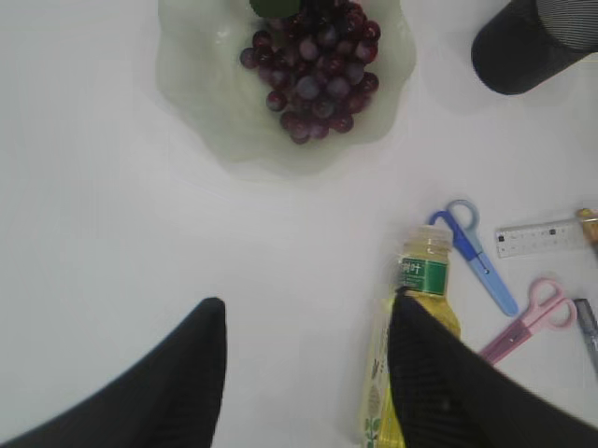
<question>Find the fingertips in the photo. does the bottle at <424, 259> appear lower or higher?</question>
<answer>higher</answer>
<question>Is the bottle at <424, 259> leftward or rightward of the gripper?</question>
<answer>right</answer>
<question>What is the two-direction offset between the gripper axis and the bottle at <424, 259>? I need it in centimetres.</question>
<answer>right 10.4 / down 10.9</answer>
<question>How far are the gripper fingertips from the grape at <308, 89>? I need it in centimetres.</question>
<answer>28.3</answer>
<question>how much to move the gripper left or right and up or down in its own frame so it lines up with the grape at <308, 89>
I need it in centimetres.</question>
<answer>right 0.3 / up 3.0</answer>
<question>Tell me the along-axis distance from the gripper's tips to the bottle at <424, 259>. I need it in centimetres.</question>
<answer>25.3</answer>
